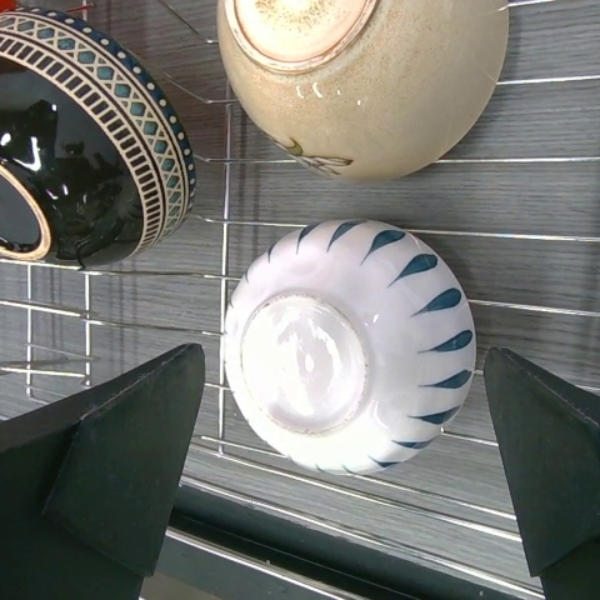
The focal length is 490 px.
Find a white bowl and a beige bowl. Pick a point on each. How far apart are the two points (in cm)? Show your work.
White bowl: pixel (349, 344), depth ≈ 17.4 cm
Beige bowl: pixel (361, 75), depth ≈ 16.1 cm
Offset in the image plane ≈ 9.0 cm
Depth offset = 17.4 - 16.1 = 1.3 cm
Distance = sqrt(offset in the image plane^2 + depth offset^2) = sqrt(9.0^2 + 1.3^2) = 9.1 cm
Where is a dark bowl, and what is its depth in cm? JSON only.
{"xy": [63, 150], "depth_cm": 18.0}
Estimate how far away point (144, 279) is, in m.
0.32
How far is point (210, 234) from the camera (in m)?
0.29
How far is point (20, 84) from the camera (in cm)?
17.5
